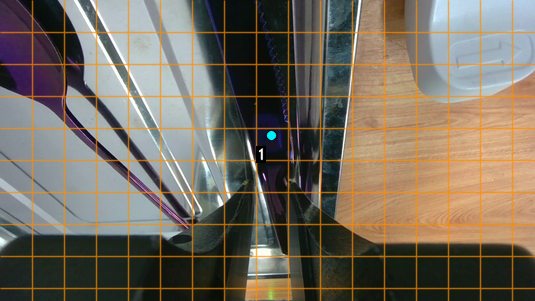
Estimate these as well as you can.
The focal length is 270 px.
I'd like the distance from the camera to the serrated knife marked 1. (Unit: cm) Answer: 12.4
